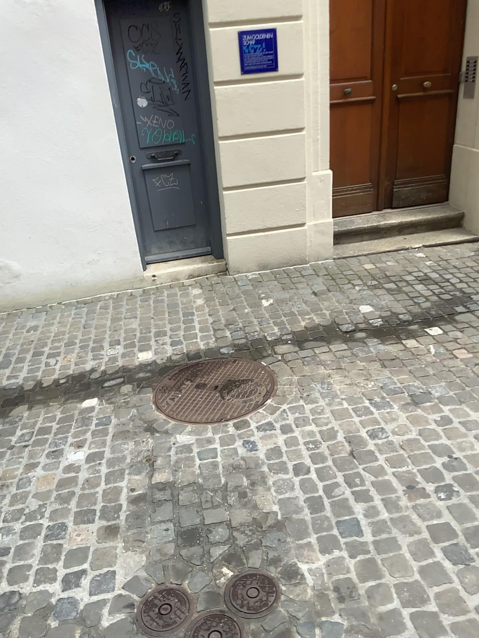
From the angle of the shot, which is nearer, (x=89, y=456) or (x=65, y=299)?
(x=89, y=456)

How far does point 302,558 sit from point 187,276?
9.51 feet

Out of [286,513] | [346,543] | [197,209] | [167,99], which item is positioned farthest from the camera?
[197,209]

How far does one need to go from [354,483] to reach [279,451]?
392 millimetres

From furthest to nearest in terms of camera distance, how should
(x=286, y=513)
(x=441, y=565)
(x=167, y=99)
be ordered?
(x=167, y=99) > (x=286, y=513) > (x=441, y=565)

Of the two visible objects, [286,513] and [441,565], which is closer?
[441,565]

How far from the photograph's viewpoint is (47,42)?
3543 millimetres

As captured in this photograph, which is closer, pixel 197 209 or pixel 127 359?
pixel 127 359

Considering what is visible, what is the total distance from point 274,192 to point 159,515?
111 inches

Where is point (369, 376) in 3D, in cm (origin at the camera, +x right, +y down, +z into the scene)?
(73, 36, 295)

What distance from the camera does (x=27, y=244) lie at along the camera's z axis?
408 centimetres

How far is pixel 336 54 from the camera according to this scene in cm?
478

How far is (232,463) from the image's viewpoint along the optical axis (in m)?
2.40

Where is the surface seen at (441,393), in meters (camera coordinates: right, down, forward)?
(1.04, 0.42, 2.72)

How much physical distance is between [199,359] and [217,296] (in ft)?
2.84

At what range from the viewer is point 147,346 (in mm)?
3551

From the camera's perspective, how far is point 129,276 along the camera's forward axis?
439 cm

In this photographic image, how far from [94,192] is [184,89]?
1046mm

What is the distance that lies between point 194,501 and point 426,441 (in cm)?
106

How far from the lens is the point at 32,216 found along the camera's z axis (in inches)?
157

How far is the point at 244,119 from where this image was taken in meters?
3.97

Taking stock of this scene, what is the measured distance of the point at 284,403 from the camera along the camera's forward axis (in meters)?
2.80

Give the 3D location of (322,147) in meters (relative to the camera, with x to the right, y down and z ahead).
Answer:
(0.67, -1.32, 4.24)
